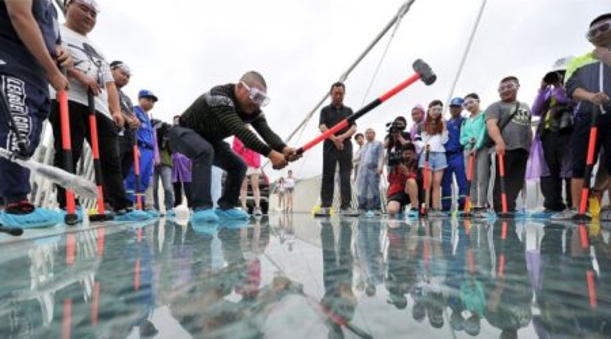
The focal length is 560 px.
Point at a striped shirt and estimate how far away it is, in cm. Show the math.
Location: (230, 121)
Edges: (192, 105), (285, 145)
Apparent size = √((285 − 192)² + (145 − 105)²) = 101 px
Actual size ≈ 85.2 cm
Depth = focal length × actual size ÷ apparent size = 560 × 85.2 ÷ 101 = 472.4 cm
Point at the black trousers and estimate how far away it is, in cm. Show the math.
Location: (105, 151)
Edges: (56, 102), (124, 208)
Apparent size = √((124 − 56)² + (208 − 102)²) = 126 px
Actual size ≈ 103.0 cm
Depth = focal length × actual size ÷ apparent size = 560 × 103.0 ÷ 126 = 457.8 cm
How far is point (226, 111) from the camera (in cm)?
452.0
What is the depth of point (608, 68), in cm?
465.4
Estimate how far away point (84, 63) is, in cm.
428.8
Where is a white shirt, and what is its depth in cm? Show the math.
Location: (87, 67)
Edges: (72, 30), (103, 114)
Apparent size = √((103 − 72)² + (114 − 30)²) = 90 px
Actual size ≈ 69.3 cm
Depth = focal length × actual size ÷ apparent size = 560 × 69.3 ÷ 90 = 431.2 cm
